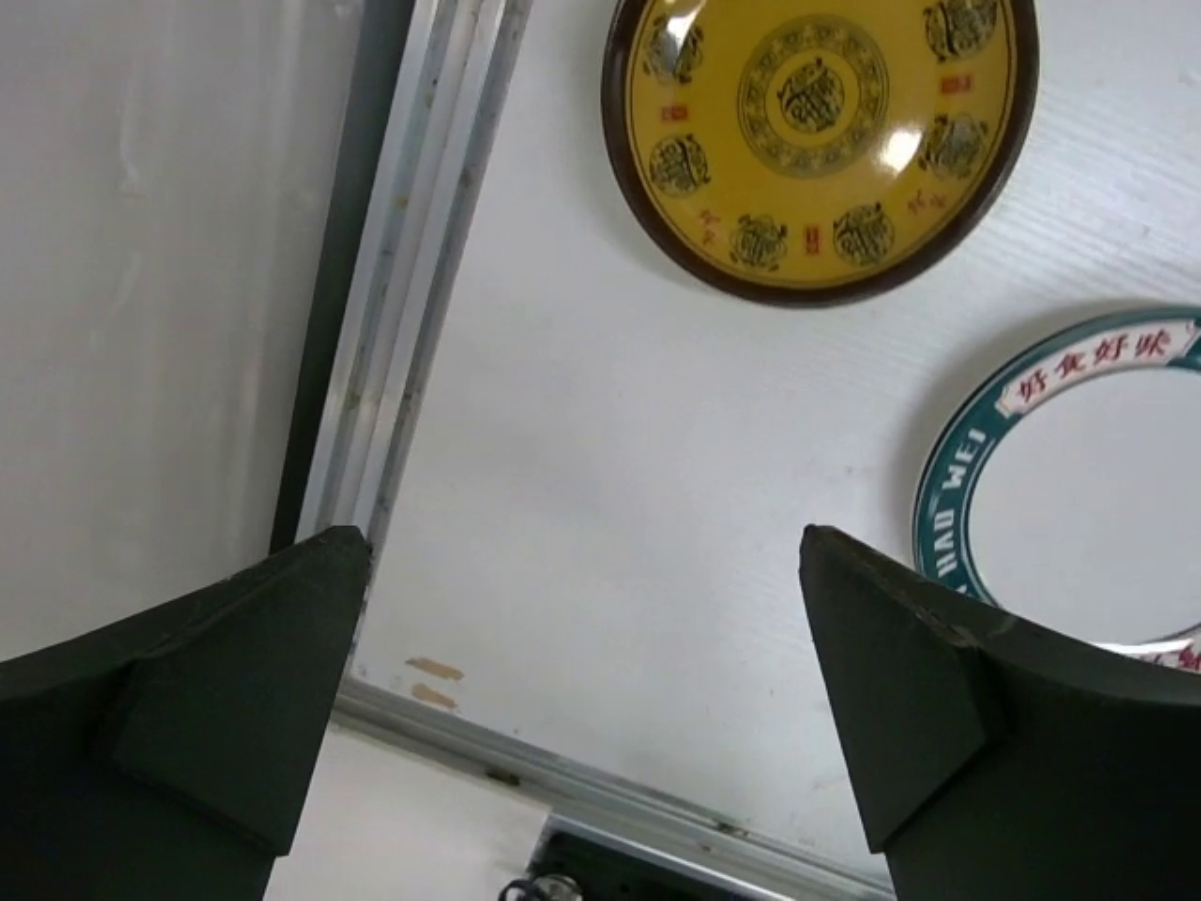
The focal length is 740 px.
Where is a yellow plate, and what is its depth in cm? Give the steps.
Position in the image: (807, 149)
Edge pixels: (608, 152), (1018, 152)
Span in pixels = 1018 − 608 = 410 px
Actual span ≈ 14.7 cm
Depth = focal length × actual span / span in pixels = 740 × 14.7 / 410 = 26.5 cm
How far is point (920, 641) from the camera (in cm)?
9.1
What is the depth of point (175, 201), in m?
0.315
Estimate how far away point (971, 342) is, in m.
0.311
